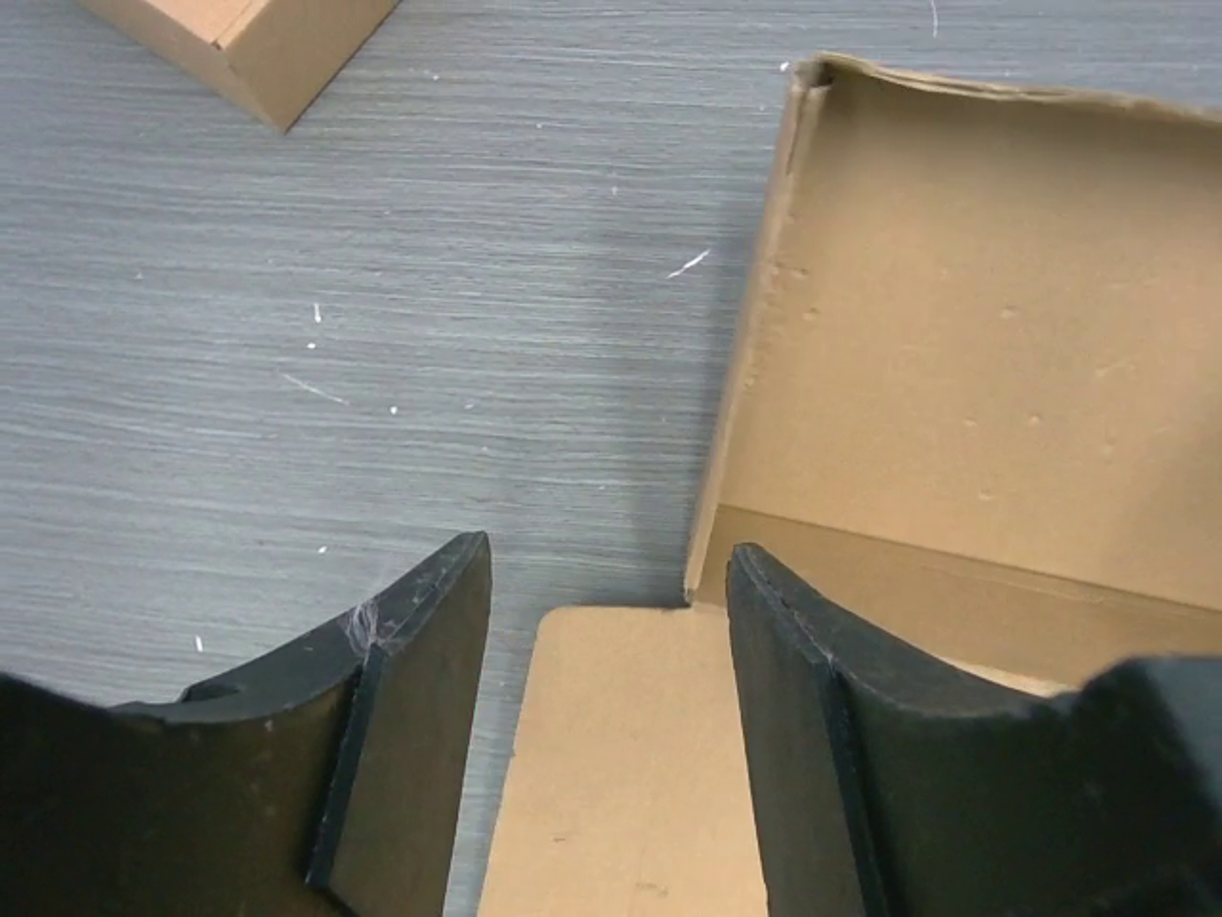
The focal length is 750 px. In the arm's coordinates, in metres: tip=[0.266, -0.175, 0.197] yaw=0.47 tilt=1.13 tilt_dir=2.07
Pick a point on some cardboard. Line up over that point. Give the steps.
Cardboard: pixel (969, 428)
Where the gripper would land: (623, 605)
Offset right in the picture: about 0.139 m
Offset up in the picture: about 0.068 m
Picture right, in the arm's axes = (cos(yaw), sin(yaw)) = (cos(0.47), sin(0.47)) = (0.892, 0.453)
Picture up, in the arm's axes = (-sin(yaw), cos(yaw)) = (-0.453, 0.892)
Move = offset right * picture right + offset up * picture up = 0.139 * (0.892, 0.453) + 0.068 * (-0.453, 0.892) = (0.093, 0.124) m
New position = tip + move = (0.266, -0.175) + (0.093, 0.124) = (0.359, -0.051) m
Length of the move = sqrt(0.093^2 + 0.124^2) = 0.155 m
Lined up already (within 0.02 m)? 0.155 >= 0.02, so no
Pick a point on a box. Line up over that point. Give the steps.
Box: pixel (270, 56)
Where the gripper would land: (623, 605)
Offset right in the picture: about -0.175 m
Offset up in the picture: about 0.259 m
Picture right, in the arm's axes = (cos(yaw), sin(yaw)) = (cos(0.47), sin(0.47)) = (0.892, 0.453)
Picture up, in the arm's axes = (-sin(yaw), cos(yaw)) = (-0.453, 0.892)
Move = offset right * picture right + offset up * picture up = -0.175 * (0.892, 0.453) + 0.259 * (-0.453, 0.892) = (-0.273, 0.152) m
New position = tip + move = (0.266, -0.175) + (-0.273, 0.152) = (-0.007, -0.023) m
Length of the move = sqrt((-0.273)^2 + 0.152^2) = 0.312 m
Lined up already (within 0.02 m)? 0.312 >= 0.02, so no
